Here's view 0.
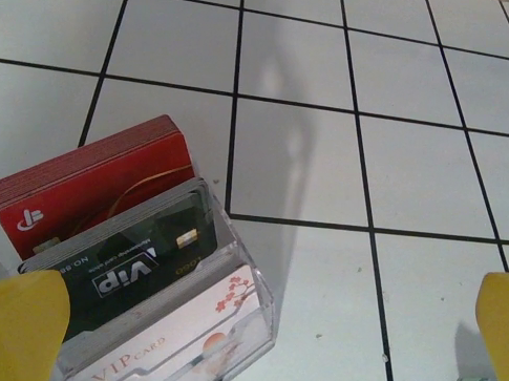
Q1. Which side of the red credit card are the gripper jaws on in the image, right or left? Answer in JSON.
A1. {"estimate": "right"}

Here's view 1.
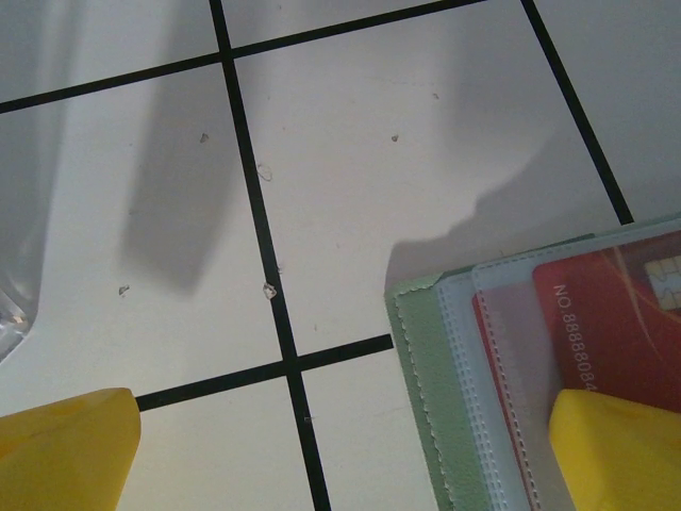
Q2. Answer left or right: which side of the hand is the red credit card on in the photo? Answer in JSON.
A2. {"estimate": "right"}

